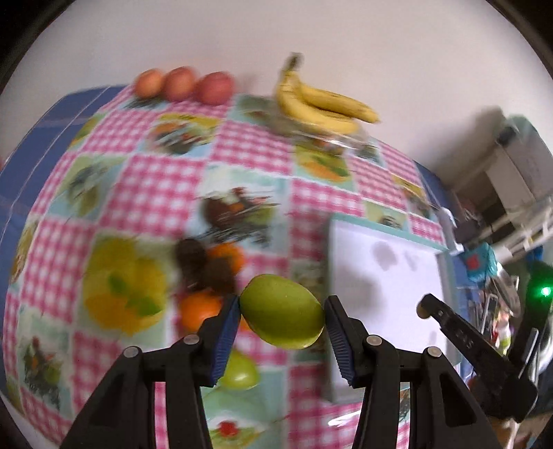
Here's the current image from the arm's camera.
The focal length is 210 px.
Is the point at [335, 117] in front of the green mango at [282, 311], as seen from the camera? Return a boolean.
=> False
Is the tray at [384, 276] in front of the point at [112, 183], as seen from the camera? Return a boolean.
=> False
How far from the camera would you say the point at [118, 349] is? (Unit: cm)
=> 14.7 centimeters
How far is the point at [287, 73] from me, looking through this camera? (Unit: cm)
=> 27.0 centimeters
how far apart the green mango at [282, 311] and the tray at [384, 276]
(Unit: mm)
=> 237 millimeters
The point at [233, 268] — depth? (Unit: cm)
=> 17.9 centimeters
